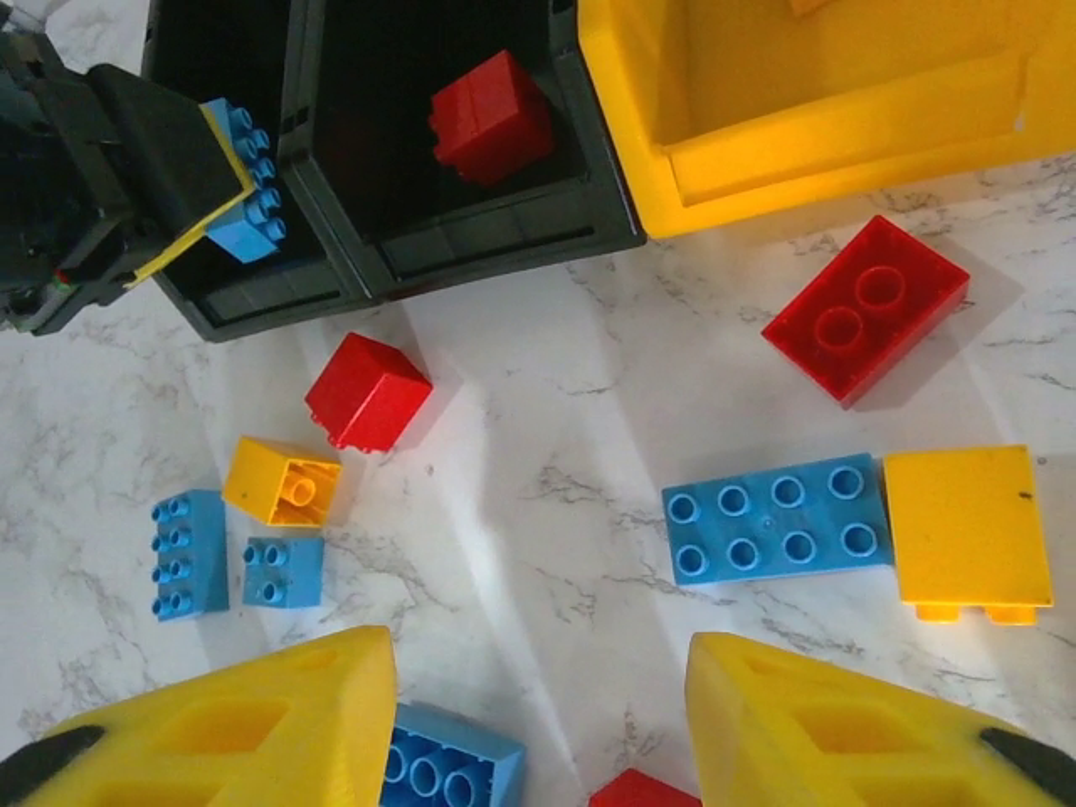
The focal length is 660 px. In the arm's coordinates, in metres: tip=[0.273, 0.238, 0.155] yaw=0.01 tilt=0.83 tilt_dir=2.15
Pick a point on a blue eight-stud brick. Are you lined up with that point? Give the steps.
Blue eight-stud brick: pixel (772, 520)
Going straight down, the gripper lands at: (769, 615)
Offset right in the image ≈ 0.007 m
Offset up in the image ≈ 0.028 m
Image right, in the arm's axes = (cos(yaw), sin(yaw)) = (cos(0.01), sin(0.01)) = (1.000, 0.010)
Image up, in the arm's axes = (-sin(yaw), cos(yaw)) = (-0.010, 1.000)
Move = offset right · image right + offset up · image up = 0.007 · (1.000, 0.010) + 0.028 · (-0.010, 1.000) = (0.007, 0.028) m
Goal = tip + move = (0.273, 0.238) + (0.007, 0.028) = (0.280, 0.266) m
Distance to move = √(0.007² + 0.028²) = 0.029 m
Lined up (within 0.02 m)? 0.029 ≥ 0.02, so no
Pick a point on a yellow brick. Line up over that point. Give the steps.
Yellow brick: pixel (959, 528)
Going straight down, the gripper lands at: (769, 615)
Offset right in the image ≈ 0.055 m
Offset up in the image ≈ 0.023 m
Image right, in the arm's axes = (cos(yaw), sin(yaw)) = (cos(0.01), sin(0.01)) = (1.000, 0.010)
Image up, in the arm's axes = (-sin(yaw), cos(yaw)) = (-0.010, 1.000)
Move = offset right · image right + offset up · image up = 0.055 · (1.000, 0.010) + 0.023 · (-0.010, 1.000) = (0.055, 0.024) m
Goal = tip + move = (0.273, 0.238) + (0.055, 0.024) = (0.328, 0.262) m
Distance to move = √(0.055² + 0.024²) = 0.060 m
Lined up before moving (within 0.02 m)? 0.060 ≥ 0.02, so no
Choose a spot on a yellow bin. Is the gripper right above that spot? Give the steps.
Yellow bin: pixel (807, 118)
Going straight down, the gripper lands at: (769, 615)
Offset right in the image ≈ 0.032 m
Offset up in the image ≈ 0.139 m
Image right, in the arm's axes = (cos(yaw), sin(yaw)) = (cos(0.01), sin(0.01)) = (1.000, 0.010)
Image up, in the arm's axes = (-sin(yaw), cos(yaw)) = (-0.010, 1.000)
Move = offset right · image right + offset up · image up = 0.032 · (1.000, 0.010) + 0.139 · (-0.010, 1.000) = (0.031, 0.139) m
Goal = tip + move = (0.273, 0.238) + (0.031, 0.139) = (0.304, 0.377) m
Distance to move = √(0.031² + 0.139²) = 0.142 m
Lined up (within 0.02 m)? 0.142 ≥ 0.02, so no
